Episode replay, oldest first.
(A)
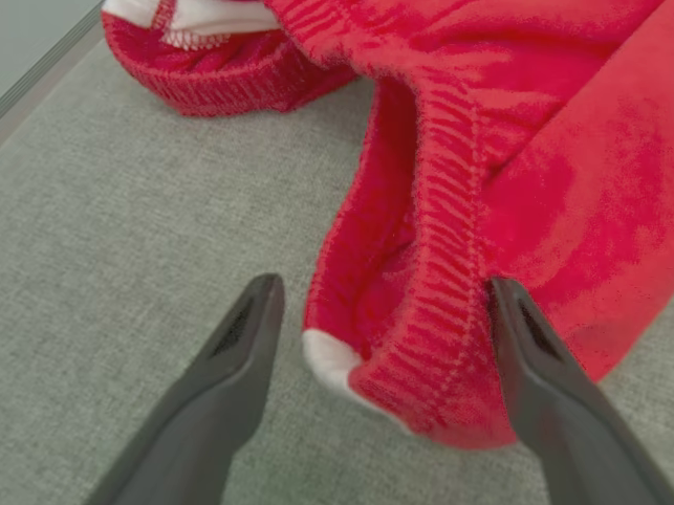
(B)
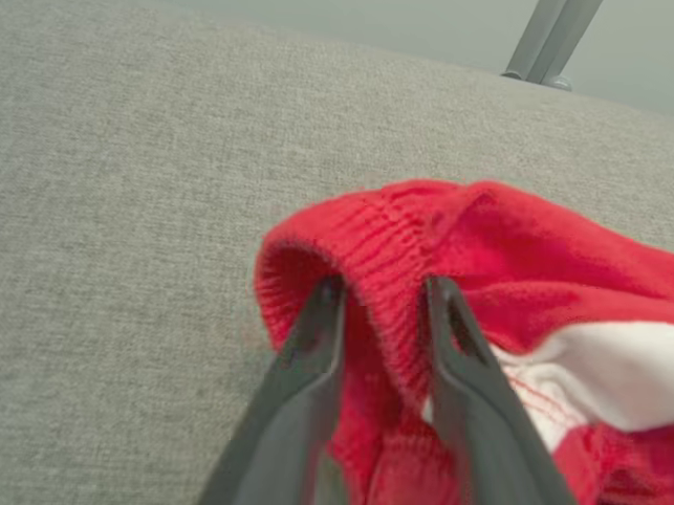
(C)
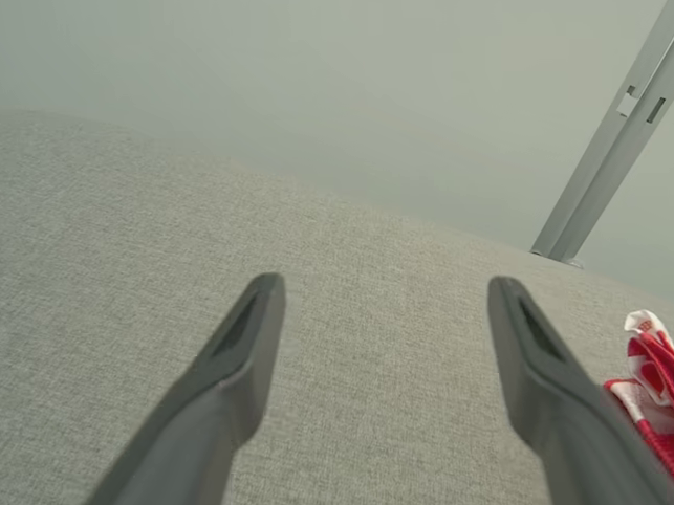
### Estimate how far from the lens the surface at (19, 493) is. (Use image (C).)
approx. 7.0 inches

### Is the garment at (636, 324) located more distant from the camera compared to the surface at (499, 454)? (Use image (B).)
yes

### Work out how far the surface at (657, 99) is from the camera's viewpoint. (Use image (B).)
approx. 24.6 inches

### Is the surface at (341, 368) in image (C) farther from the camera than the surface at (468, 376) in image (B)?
yes

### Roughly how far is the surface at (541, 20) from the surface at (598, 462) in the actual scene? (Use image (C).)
approx. 26.5 inches

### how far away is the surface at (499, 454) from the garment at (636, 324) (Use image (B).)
approx. 1.7 inches

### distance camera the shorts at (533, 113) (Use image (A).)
approx. 4.5 inches

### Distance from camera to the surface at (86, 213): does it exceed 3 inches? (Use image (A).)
yes

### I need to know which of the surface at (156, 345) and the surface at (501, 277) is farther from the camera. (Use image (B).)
the surface at (156, 345)

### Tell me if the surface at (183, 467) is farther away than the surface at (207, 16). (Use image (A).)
no

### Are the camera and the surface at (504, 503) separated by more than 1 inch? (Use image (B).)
yes

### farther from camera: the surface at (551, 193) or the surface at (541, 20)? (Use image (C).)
the surface at (551, 193)

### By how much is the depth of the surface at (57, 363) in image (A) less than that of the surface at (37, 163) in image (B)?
1.1 inches

